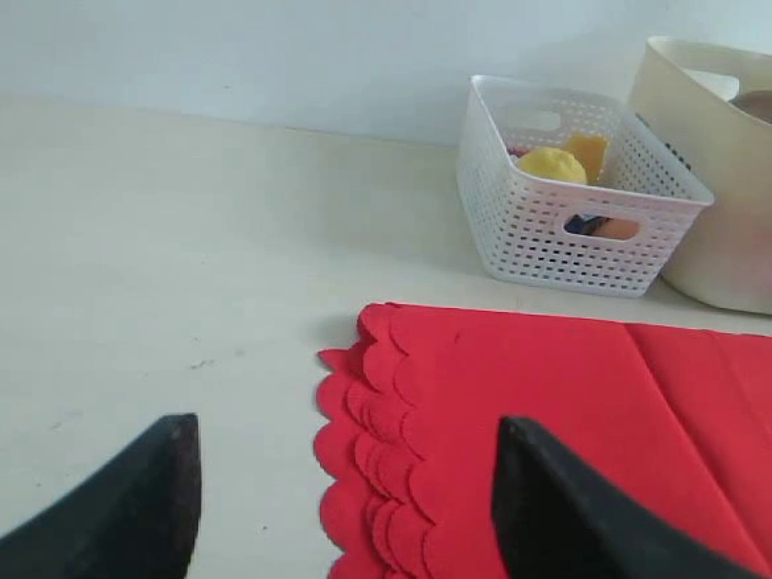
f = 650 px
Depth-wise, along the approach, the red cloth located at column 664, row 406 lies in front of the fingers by 24.4 cm.
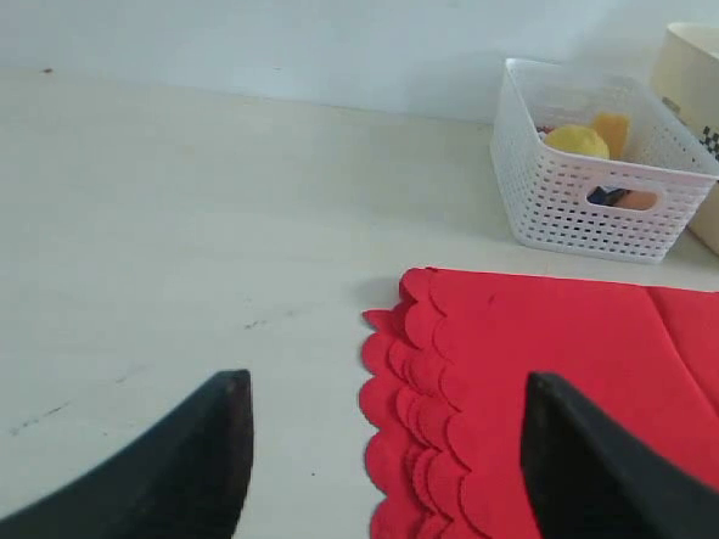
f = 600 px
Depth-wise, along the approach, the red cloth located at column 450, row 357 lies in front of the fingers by 22.1 cm.
